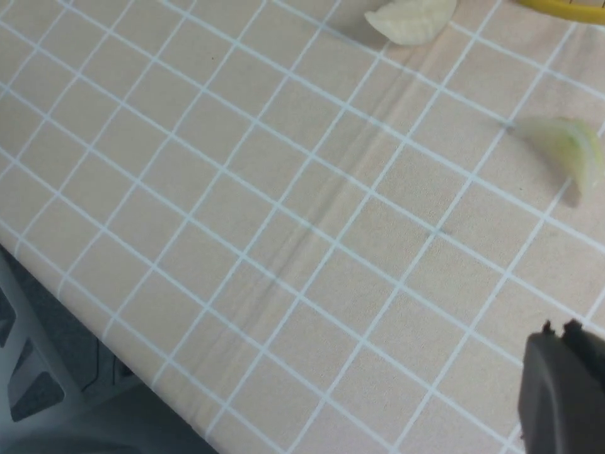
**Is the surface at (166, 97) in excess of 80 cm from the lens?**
no

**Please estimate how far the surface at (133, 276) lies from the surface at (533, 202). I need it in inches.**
10 in

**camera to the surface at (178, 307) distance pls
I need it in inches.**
15 in

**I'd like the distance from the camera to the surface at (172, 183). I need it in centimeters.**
40 cm

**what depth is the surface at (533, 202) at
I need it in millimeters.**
329 mm

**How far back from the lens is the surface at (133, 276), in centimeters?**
39 cm

